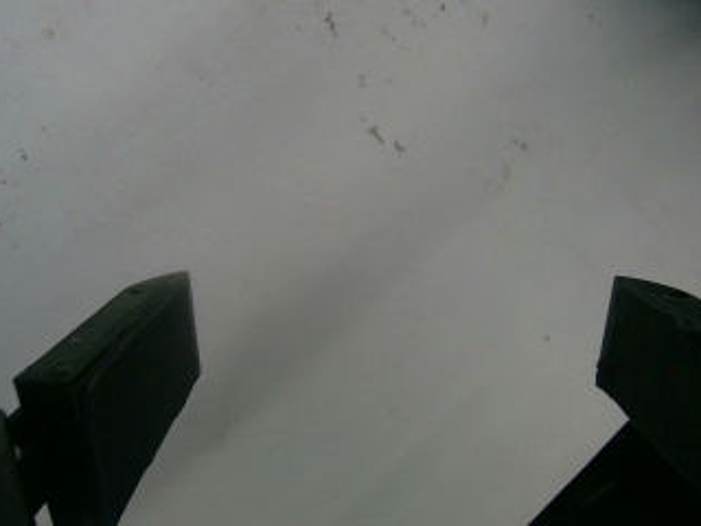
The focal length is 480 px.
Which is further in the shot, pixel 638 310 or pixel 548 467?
pixel 548 467

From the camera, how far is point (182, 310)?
90mm

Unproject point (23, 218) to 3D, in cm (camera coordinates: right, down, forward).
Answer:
(-11.3, -1.5, 16.2)

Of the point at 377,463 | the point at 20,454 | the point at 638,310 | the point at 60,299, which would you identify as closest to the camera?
the point at 20,454

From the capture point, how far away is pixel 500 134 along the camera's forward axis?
0.193 m

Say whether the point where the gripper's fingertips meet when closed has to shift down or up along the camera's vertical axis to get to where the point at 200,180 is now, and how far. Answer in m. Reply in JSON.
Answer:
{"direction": "up", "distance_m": 0.037}

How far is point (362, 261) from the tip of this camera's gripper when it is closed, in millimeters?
70

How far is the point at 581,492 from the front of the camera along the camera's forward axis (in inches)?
8.45

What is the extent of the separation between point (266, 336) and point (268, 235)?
37 millimetres

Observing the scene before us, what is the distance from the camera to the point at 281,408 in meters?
0.178

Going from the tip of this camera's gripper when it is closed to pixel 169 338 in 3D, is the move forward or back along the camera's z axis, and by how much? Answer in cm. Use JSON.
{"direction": "back", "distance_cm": 2.8}

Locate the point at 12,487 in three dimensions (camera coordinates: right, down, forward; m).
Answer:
(-0.038, 0.025, 0.052)

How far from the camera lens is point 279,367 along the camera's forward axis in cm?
17.8

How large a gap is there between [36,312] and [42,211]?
0.035 meters

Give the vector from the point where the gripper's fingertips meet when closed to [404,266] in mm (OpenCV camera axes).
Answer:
(12, -6, 73)

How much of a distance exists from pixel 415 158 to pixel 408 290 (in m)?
0.051

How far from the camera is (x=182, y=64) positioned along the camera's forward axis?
170mm

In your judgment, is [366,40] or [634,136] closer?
[366,40]

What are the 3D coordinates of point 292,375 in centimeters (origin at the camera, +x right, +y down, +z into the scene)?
(-2.2, 4.2, 17.9)

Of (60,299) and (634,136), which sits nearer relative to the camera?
(60,299)

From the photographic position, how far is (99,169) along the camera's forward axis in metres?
0.166

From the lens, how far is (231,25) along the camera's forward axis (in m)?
0.173

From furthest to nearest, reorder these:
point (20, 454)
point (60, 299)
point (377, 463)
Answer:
point (377, 463), point (60, 299), point (20, 454)

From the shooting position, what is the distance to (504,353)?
0.638 feet

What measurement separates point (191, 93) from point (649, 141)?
0.190 m

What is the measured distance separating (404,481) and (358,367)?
50mm

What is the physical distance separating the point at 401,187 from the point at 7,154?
14.0cm
